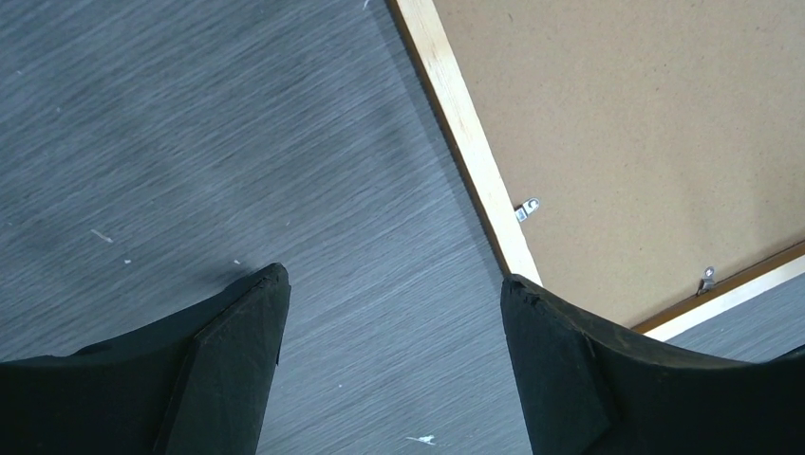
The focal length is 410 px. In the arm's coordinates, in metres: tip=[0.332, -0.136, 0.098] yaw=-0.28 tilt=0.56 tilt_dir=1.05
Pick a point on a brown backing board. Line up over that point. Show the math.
Brown backing board: at (638, 95)
Spot straight below the gripper: (373, 211)
Gap right in the picture ≈ 0.144 m
Gap up in the picture ≈ 0.062 m
Picture right, in the arm's axes = (cos(yaw), sin(yaw)) = (cos(-0.28), sin(-0.28)) = (0.961, -0.276)
Picture up, in the arm's axes = (-sin(yaw), cos(yaw)) = (0.276, 0.961)
Move = gap right · picture right + gap up · picture up = 0.144 · (0.961, -0.276) + 0.062 · (0.276, 0.961) = (0.155, 0.020) m
Target = tip + move = (0.332, -0.136) + (0.155, 0.020) = (0.487, -0.116) m
Distance to move = √(0.155² + 0.020²) = 0.156 m
Lined up before moving (within 0.02 m)? 0.156 ≥ 0.02, so no
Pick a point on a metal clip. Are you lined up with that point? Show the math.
Metal clip: at (527, 209)
Spot straight below the gripper: (373, 211)
Gap right in the picture ≈ 0.089 m
Gap up in the picture ≈ -0.001 m
Picture right, in the arm's axes = (cos(yaw), sin(yaw)) = (cos(-0.28), sin(-0.28)) = (0.961, -0.276)
Picture up, in the arm's axes = (-sin(yaw), cos(yaw)) = (0.276, 0.961)
Move = gap right · picture right + gap up · picture up = 0.089 · (0.961, -0.276) + (-0.001) · (0.276, 0.961) = (0.085, -0.026) m
Target = tip + move = (0.332, -0.136) + (0.085, -0.026) = (0.417, -0.162) m
Distance to move = √(0.085² + (-0.026)²) = 0.089 m
Lined up (within 0.02 m)? 0.089 ≥ 0.02, so no
